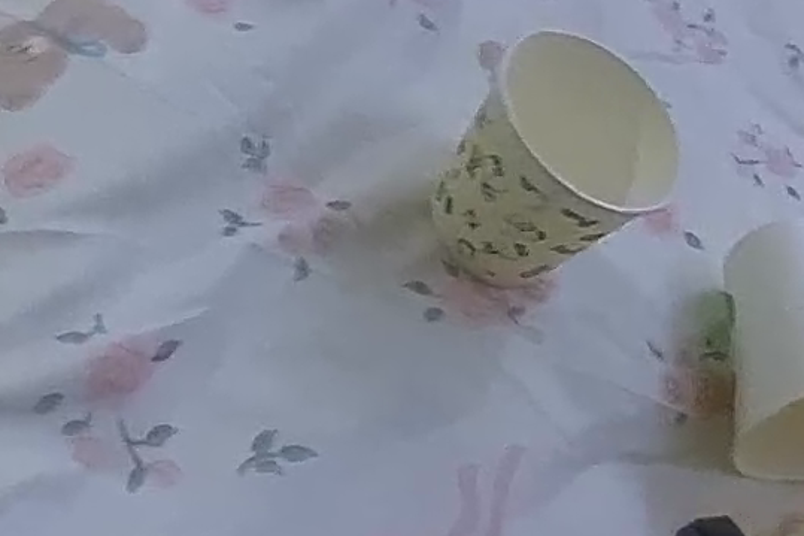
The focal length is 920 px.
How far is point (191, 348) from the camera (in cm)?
27.2
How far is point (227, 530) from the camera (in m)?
0.25
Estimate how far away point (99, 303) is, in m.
0.26
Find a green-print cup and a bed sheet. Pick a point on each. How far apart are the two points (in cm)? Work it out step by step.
Green-print cup: at (566, 153), depth ≈ 26.8 cm
Bed sheet: at (260, 523), depth ≈ 25.1 cm
Offset in the image plane ≈ 14.1 cm
Depth offset = 26.8 - 25.1 = 1.7 cm
Straight-line distance = √(offset in the image plane² + depth offset²) = √(14.1² + 1.7²) = 14.2 cm
